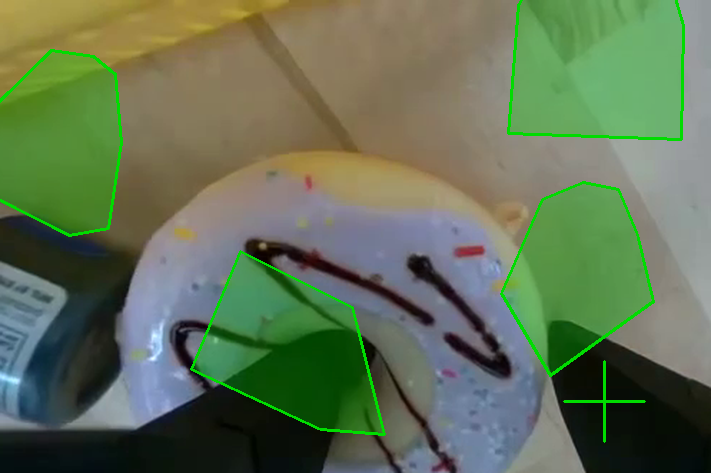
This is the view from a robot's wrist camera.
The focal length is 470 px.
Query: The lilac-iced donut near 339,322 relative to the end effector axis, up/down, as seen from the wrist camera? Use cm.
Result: Up: 1.6 cm
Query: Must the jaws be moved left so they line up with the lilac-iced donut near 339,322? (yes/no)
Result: Yes
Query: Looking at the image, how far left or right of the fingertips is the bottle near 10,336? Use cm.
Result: Left: 7.2 cm
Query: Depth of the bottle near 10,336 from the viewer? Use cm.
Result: 7.1 cm
